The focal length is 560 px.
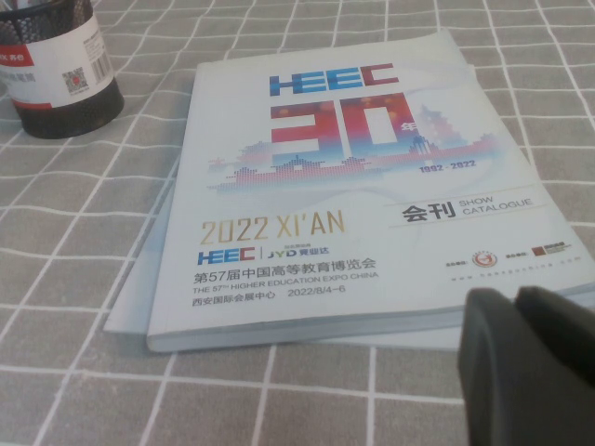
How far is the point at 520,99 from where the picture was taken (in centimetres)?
43.1

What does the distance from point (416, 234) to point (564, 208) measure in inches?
4.00

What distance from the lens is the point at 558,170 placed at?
14.24 inches

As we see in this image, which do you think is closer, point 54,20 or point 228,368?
point 228,368

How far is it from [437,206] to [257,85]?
7.81 inches

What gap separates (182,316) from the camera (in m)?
0.273

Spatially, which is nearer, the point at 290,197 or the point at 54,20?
the point at 290,197

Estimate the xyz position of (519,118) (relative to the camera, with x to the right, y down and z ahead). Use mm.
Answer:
(167, -81, 412)

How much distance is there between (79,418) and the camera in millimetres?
257

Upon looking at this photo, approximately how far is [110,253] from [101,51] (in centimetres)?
18.3

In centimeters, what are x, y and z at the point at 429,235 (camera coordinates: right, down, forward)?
(7.4, 0.3, 29.8)

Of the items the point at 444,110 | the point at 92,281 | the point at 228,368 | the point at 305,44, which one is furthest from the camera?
the point at 305,44

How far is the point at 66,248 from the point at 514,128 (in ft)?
1.027

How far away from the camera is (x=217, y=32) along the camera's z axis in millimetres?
579

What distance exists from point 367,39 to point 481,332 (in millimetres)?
481

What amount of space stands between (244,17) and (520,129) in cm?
33.3

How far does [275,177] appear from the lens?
1.151ft

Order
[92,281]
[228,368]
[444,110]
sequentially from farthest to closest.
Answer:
[444,110]
[92,281]
[228,368]

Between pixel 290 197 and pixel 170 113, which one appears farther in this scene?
pixel 170 113

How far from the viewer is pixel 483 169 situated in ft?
1.099

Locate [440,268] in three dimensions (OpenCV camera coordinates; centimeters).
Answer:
(7.5, 1.9, 28.1)

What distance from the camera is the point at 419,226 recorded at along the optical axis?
305 millimetres

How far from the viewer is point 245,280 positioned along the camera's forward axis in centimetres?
28.7
